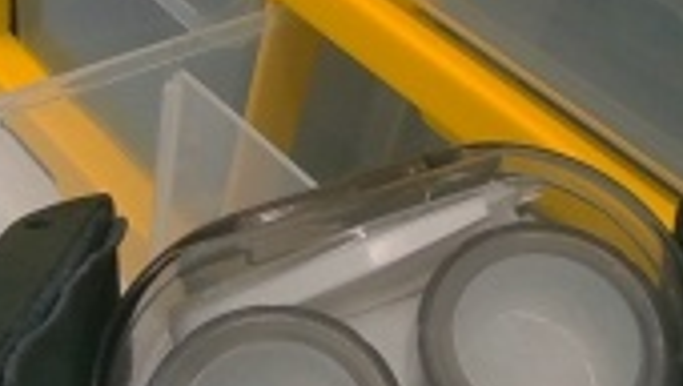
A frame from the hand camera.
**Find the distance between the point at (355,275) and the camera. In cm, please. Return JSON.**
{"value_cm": 7.9}

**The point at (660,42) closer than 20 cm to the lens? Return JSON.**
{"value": true}

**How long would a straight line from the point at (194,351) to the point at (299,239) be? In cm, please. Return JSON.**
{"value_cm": 1.4}

